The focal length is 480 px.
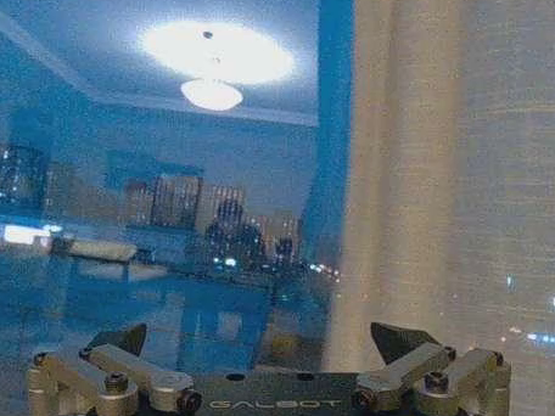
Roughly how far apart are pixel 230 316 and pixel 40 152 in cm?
29.5

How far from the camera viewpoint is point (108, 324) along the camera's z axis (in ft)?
1.772

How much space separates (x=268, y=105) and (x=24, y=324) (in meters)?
0.386

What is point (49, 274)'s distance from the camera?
540mm

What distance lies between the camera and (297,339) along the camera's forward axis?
21.51 inches

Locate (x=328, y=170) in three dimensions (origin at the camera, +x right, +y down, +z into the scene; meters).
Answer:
(0.057, -0.042, 0.559)

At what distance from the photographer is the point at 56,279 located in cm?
53.9

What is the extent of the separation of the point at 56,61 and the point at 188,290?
31.6 cm

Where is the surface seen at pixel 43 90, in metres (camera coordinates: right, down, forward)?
(-0.278, -0.140, 0.549)

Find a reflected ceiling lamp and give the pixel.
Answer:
[214, 58]

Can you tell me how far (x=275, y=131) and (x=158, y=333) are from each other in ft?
0.885

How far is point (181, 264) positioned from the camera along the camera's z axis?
0.545 meters

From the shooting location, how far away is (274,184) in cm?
55.3

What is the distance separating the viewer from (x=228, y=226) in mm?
549

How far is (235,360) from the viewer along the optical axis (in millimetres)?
541
